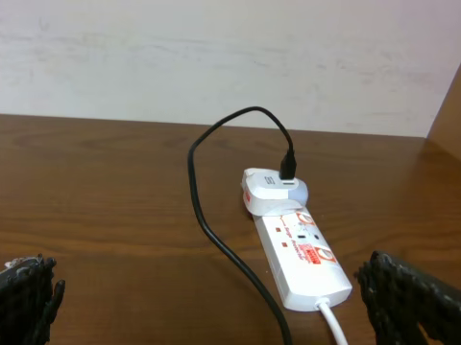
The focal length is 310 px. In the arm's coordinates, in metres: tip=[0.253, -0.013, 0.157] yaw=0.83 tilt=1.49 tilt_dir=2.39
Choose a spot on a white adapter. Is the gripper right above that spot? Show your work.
White adapter: at (271, 190)
Going straight down, the gripper lands: below the image
Gap right in the image ≈ 0.084 m
Gap up in the image ≈ 0.224 m
Image right, in the arm's axes = (cos(yaw), sin(yaw)) = (cos(0.83), sin(0.83)) = (0.675, 0.738)
Image up, in the arm's axes = (-sin(yaw), cos(yaw)) = (-0.738, 0.675)
Move = gap right × image right + gap up × image up = 0.084 × (0.675, 0.738) + 0.224 × (-0.738, 0.675) = (-0.109, 0.213) m
Target = tip + move = (0.253, -0.013) + (-0.109, 0.213) = (0.144, 0.200) m
Distance to move = √((-0.109)² + 0.213²) = 0.239 m
Lined up (within 0.02 m)? 0.239 ≥ 0.02, so no
